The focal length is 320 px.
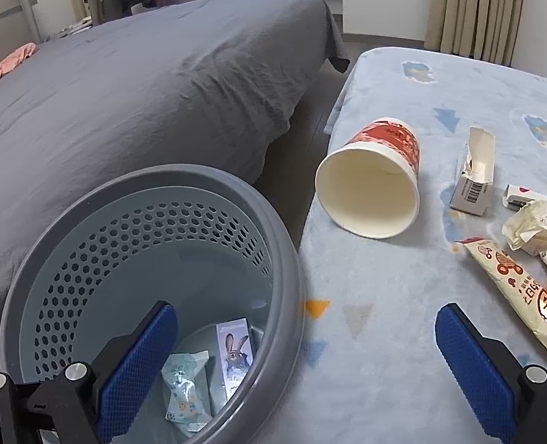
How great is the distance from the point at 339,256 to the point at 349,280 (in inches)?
0.83

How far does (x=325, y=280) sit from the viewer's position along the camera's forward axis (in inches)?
8.28

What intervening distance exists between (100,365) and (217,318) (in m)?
0.369

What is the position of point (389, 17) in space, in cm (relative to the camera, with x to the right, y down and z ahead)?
(66.1, -122.9, 155.6)

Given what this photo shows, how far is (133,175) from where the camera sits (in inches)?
11.30

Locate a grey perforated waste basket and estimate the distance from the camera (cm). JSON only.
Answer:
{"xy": [188, 267], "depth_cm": 36.5}

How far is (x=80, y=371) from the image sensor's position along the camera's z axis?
0.068m

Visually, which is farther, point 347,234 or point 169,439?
point 169,439

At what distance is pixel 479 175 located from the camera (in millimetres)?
207

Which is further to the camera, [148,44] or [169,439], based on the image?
[148,44]

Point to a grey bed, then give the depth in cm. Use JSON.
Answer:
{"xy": [96, 99], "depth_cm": 43.3}

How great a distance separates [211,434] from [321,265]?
13.1 cm

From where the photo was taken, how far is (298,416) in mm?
153

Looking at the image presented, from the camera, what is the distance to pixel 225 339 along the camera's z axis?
40.1 cm

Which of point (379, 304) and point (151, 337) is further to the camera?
point (379, 304)

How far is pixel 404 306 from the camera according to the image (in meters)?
0.189

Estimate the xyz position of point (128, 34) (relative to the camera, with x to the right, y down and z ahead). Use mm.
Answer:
(-454, -553, 785)

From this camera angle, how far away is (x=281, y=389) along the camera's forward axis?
157mm

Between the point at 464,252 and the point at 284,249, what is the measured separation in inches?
5.24
